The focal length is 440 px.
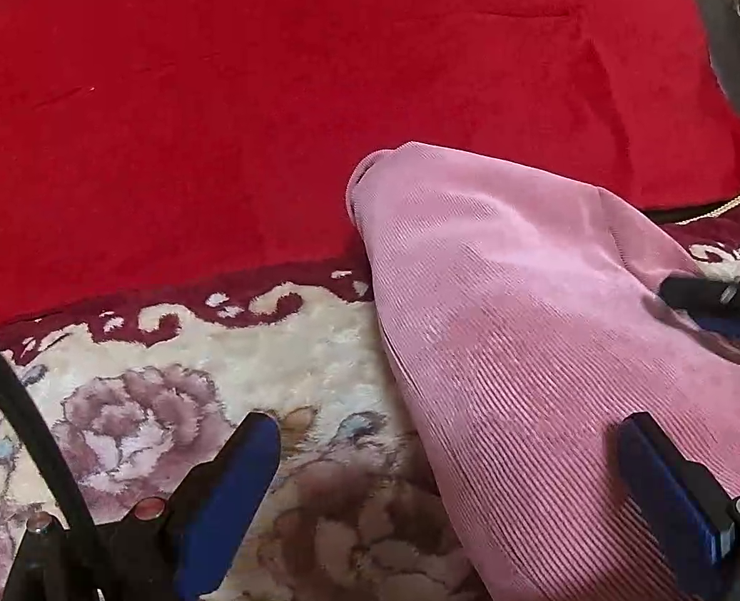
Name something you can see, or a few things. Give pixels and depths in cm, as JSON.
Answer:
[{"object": "pink ribbed garment", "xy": [560, 360], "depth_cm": 13.6}, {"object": "red cover", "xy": [305, 76], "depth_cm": 40.6}, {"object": "floral blanket", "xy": [126, 446], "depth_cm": 22.9}]

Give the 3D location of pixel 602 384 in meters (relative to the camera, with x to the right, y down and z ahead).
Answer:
(0.073, 0.028, 0.122)

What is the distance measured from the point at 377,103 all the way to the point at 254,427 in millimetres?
384

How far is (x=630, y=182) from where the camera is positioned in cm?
41.7

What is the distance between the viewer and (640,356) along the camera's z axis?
0.131 meters

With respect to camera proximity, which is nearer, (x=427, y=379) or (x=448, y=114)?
(x=427, y=379)

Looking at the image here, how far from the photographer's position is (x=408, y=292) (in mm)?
201

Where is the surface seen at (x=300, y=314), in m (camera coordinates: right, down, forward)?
(-0.052, 0.010, 0.320)

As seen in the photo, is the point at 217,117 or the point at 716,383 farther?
the point at 217,117

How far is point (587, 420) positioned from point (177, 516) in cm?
11.2

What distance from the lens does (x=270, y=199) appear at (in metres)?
0.409

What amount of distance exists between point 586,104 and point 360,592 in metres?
0.505

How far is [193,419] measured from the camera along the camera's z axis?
253 mm

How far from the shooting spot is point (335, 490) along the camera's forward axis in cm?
20.4

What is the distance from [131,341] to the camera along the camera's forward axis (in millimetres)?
303

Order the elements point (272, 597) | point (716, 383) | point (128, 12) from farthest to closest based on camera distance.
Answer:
point (128, 12), point (272, 597), point (716, 383)

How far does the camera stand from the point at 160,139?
0.395 metres
